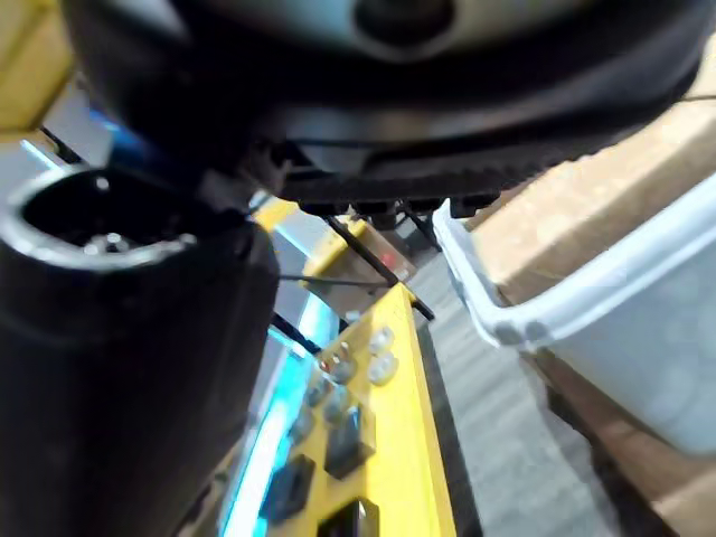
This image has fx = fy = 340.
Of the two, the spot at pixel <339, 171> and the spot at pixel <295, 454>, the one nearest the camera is the spot at pixel <339, 171>.
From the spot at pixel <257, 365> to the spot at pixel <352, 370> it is 107 cm.
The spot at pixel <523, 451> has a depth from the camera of 79 cm.
